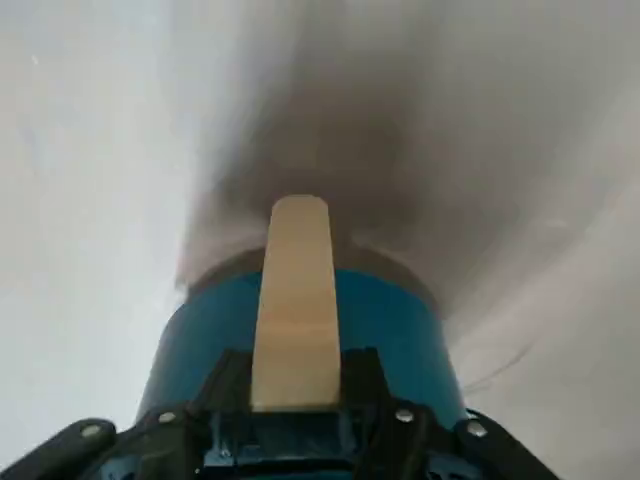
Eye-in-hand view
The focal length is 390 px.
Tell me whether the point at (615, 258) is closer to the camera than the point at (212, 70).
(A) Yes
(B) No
(B)
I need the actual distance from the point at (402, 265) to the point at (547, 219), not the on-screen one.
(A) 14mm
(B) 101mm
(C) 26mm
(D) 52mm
(B)
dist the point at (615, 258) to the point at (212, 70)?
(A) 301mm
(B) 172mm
(A)
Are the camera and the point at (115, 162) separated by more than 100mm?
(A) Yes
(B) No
(A)
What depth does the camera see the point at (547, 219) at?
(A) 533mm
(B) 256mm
(B)
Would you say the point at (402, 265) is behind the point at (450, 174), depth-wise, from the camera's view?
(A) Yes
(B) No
(A)
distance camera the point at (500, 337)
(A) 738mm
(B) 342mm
(B)
